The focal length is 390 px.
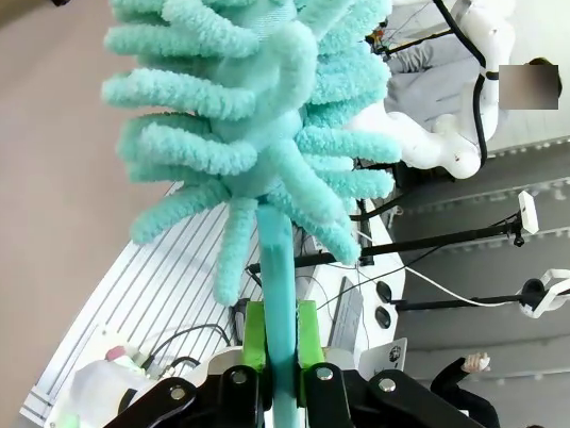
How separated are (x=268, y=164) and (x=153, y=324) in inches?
29.44

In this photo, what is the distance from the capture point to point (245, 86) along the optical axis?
91mm

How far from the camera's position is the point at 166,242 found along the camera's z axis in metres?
0.827

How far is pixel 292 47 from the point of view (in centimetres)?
8.2

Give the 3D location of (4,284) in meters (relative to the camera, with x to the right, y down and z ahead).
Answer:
(-0.377, 0.090, 0.416)

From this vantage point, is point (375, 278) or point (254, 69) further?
point (375, 278)

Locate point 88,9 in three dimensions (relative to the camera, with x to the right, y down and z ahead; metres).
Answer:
(-0.359, -0.382, 0.577)

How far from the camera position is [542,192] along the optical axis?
2992 mm

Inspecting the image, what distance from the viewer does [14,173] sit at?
1.481 ft

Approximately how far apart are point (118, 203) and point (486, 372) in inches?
101.72

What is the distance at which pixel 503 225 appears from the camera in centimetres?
55.0

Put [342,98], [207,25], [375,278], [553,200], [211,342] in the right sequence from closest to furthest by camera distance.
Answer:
[207,25], [342,98], [211,342], [375,278], [553,200]

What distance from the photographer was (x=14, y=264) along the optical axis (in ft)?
1.422

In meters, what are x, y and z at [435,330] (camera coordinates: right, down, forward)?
(1.163, 0.888, 2.726)

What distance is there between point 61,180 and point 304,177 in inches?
21.38

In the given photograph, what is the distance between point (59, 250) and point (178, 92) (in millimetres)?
515

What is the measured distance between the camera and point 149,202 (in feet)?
2.102

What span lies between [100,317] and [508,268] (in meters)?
2.974

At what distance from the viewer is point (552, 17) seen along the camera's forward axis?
245.9cm

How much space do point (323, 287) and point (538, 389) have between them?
1949mm

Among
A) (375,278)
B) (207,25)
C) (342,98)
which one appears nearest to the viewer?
(207,25)

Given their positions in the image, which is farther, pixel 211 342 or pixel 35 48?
pixel 211 342

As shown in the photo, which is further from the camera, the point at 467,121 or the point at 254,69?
the point at 467,121
